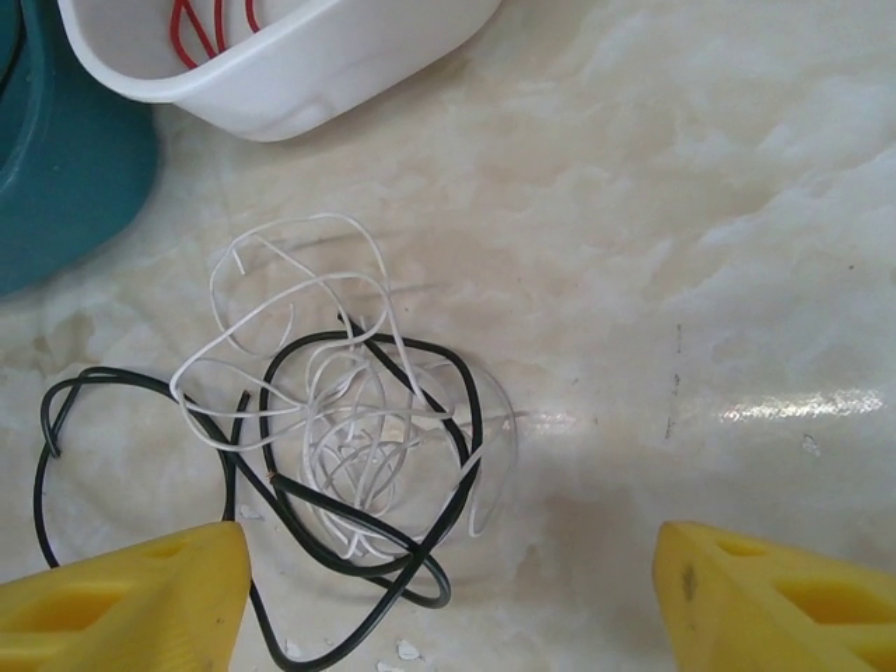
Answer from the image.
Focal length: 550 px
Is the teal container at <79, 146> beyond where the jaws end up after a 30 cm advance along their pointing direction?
nope
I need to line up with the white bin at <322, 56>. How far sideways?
4.1 cm to the left
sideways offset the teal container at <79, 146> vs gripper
13.7 cm to the left
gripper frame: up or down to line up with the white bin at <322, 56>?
up
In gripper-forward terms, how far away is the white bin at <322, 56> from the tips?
approx. 13.0 cm
